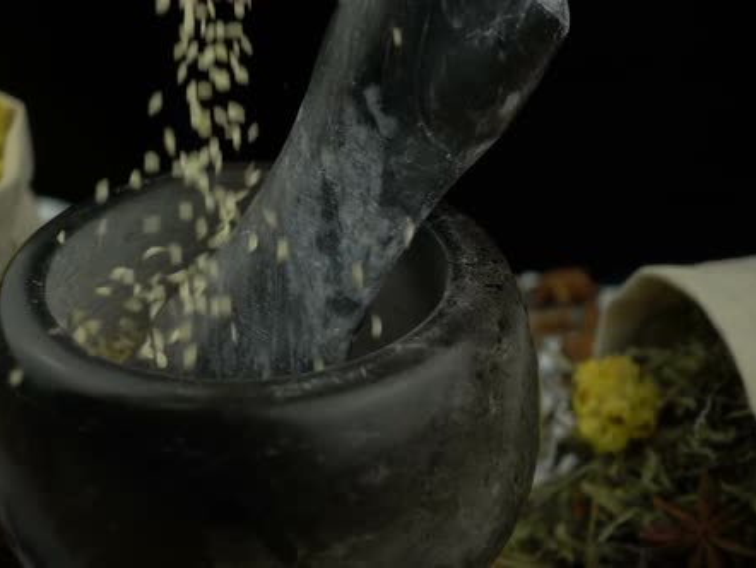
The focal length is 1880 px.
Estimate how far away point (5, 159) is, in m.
0.542
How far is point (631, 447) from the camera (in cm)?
50.3
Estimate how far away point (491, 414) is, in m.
0.401
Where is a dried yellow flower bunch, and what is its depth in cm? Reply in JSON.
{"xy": [614, 402], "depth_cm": 49.2}
